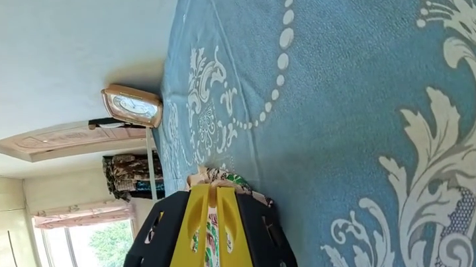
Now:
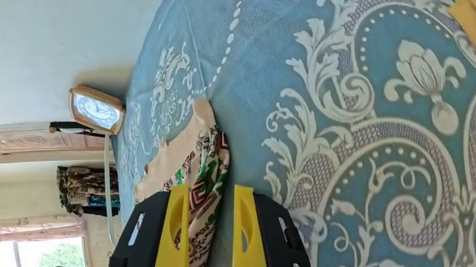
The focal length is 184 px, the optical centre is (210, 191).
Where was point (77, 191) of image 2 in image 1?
[124, 179]
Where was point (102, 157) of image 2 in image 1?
[145, 145]
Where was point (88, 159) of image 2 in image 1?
[132, 147]
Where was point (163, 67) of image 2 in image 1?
[195, 72]
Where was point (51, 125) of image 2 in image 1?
[90, 122]
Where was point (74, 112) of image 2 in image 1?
[111, 110]
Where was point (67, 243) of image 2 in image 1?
[117, 223]
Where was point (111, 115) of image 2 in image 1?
[149, 110]
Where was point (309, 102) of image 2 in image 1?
[393, 241]
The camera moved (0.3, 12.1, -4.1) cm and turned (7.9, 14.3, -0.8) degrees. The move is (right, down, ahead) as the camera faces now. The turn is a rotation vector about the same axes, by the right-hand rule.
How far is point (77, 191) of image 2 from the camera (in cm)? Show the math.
Match in image 1: (124, 179)
Lens distortion: too large to triangulate
Depth by eye ≈ 228.8 cm
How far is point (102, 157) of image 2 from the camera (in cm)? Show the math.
Match in image 1: (145, 145)
Lens distortion: too large to triangulate
Depth by eye ≈ 237.0 cm
